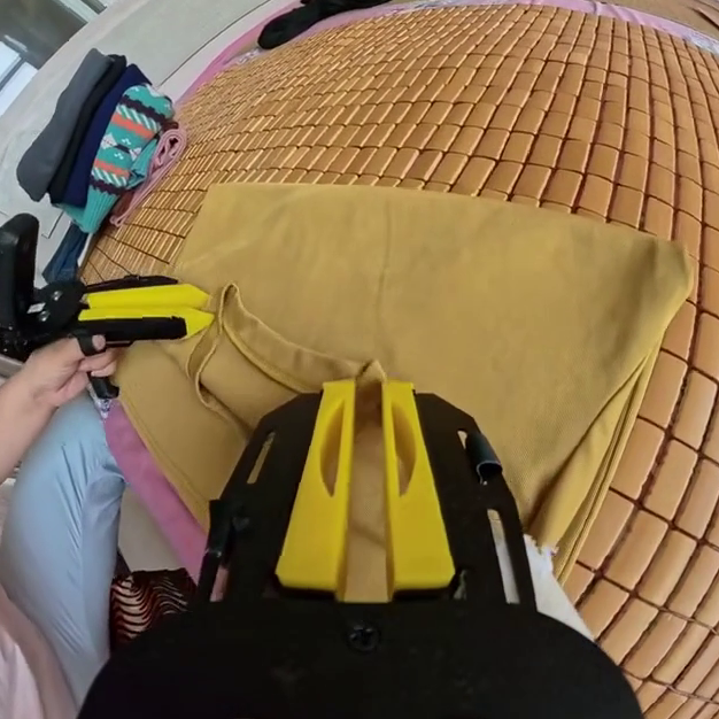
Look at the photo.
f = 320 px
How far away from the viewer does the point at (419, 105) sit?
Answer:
About 27.0 cm
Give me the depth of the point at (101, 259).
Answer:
About 54.4 cm
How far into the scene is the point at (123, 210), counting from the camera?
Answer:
About 52.2 cm
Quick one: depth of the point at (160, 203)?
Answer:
About 46.4 cm
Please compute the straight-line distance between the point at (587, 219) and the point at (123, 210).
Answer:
About 75.1 cm
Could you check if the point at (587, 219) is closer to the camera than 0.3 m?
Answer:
Yes
